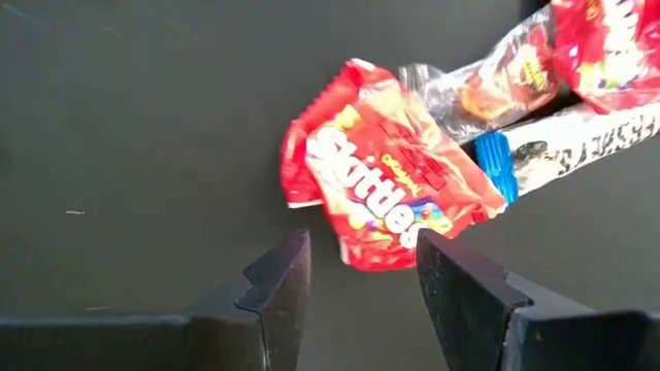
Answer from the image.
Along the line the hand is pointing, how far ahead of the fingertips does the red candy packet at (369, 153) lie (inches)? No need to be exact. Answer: approx. 1 inch
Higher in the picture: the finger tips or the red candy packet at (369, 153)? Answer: the red candy packet at (369, 153)
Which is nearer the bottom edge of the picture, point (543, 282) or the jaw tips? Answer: point (543, 282)
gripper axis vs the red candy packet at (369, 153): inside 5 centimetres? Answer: yes
